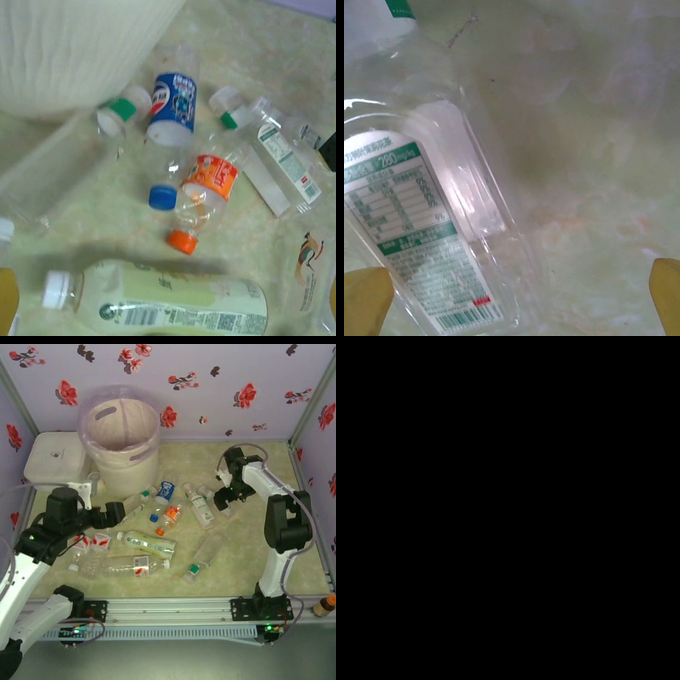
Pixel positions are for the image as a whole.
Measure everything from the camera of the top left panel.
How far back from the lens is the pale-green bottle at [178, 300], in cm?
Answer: The pale-green bottle at [178, 300] sits about 28.5 centimetres away.
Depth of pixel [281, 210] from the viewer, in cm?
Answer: Around 46.0 centimetres.
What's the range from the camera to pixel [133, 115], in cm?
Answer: 35.8 centimetres.
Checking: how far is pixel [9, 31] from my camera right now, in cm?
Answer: Estimated at 22.6 centimetres.
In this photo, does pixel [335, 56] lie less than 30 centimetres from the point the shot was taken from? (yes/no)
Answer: No
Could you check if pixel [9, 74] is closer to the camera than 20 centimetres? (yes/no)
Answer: No
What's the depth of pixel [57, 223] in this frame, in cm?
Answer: 32.2 centimetres from the camera.
